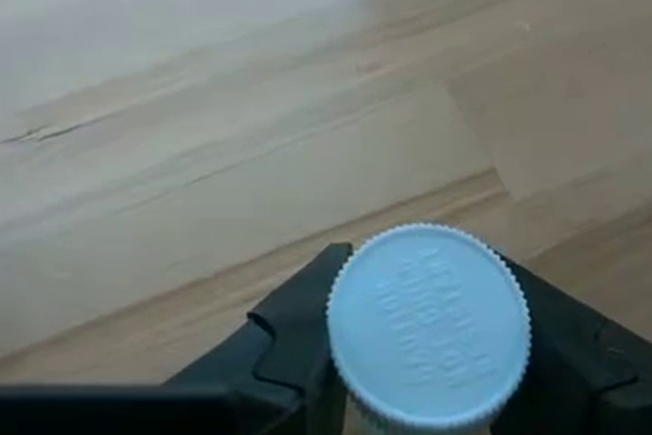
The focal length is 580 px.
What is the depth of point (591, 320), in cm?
7.5
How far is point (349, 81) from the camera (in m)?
0.171
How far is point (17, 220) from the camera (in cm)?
16.0
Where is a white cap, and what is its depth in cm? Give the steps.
Pixel: (336, 351)
Edge pixels: (385, 233), (475, 429)
Apparent size = sqrt((475 - 385)^2 + (429 - 233)^2) = 216 px
Actual size ≈ 2.6 cm
Depth = focal length * actual size / apparent size = 580 * 2.6 / 216 = 7.0 cm
